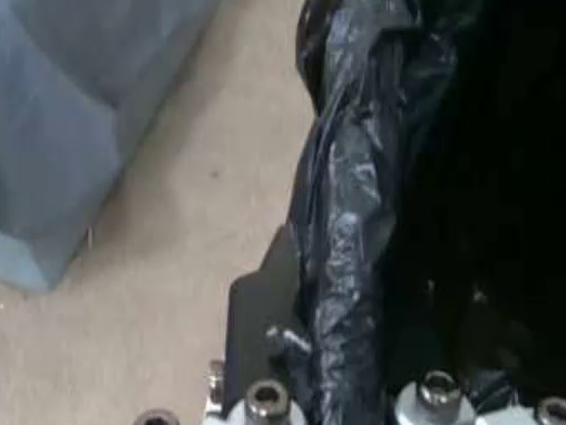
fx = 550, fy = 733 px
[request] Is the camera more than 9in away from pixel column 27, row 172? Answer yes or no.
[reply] Yes
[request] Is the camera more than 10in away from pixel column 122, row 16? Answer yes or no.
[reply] Yes
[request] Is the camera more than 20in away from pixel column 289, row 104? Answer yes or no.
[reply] Yes
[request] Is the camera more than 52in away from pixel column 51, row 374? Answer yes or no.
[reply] No
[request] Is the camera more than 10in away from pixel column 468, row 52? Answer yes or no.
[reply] No
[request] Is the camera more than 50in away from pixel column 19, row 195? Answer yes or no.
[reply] No
